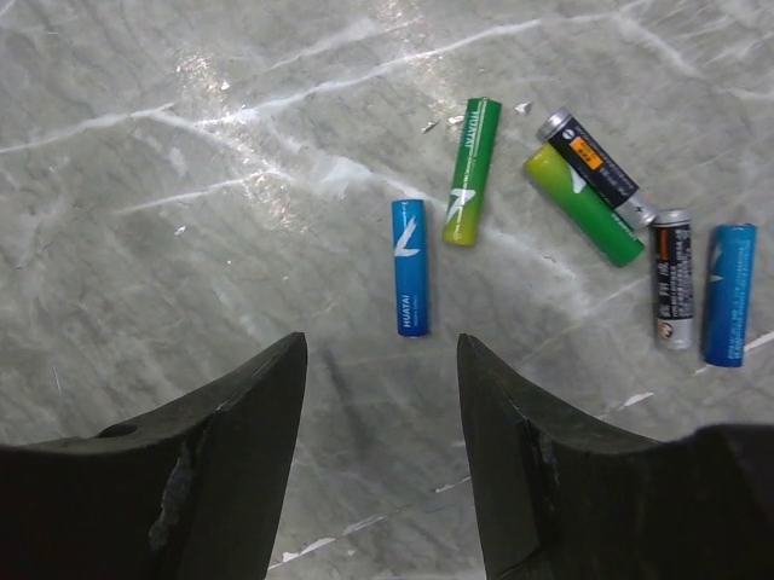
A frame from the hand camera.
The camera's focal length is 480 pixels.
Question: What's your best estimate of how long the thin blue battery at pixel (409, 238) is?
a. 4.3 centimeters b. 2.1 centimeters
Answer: a. 4.3 centimeters

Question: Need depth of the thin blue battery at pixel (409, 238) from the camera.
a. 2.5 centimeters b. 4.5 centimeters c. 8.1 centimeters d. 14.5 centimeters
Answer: d. 14.5 centimeters

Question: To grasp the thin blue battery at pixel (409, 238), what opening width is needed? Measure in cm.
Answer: 1.0 centimeters

